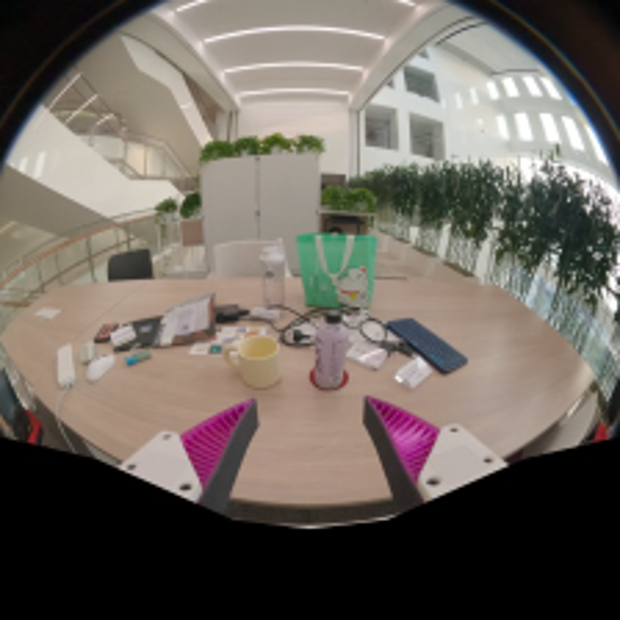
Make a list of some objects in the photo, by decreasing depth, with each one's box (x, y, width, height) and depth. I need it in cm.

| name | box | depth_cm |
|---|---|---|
| green plant | [343, 188, 33, 25] | 299.6 |
| green plant | [321, 185, 25, 25] | 297.1 |
| green plant | [180, 194, 22, 25] | 294.1 |
| green plant | [155, 197, 22, 22] | 277.7 |
| green plant | [293, 136, 31, 19] | 269.0 |
| green plant | [260, 133, 33, 22] | 263.2 |
| green plant | [232, 136, 28, 19] | 260.0 |
| green plant | [199, 141, 36, 22] | 253.0 |
| black chair | [108, 249, 47, 33] | 145.3 |
| green tote bag | [296, 232, 80, 75] | 81.3 |
| white power strip | [249, 307, 31, 14] | 80.3 |
| clear plastic bottle | [260, 246, 25, 61] | 77.6 |
| dark blue keyboard | [388, 318, 80, 56] | 58.5 |
| yellow mug | [221, 335, 59, 53] | 55.6 |
| purple bottle | [313, 310, 36, 80] | 46.2 |

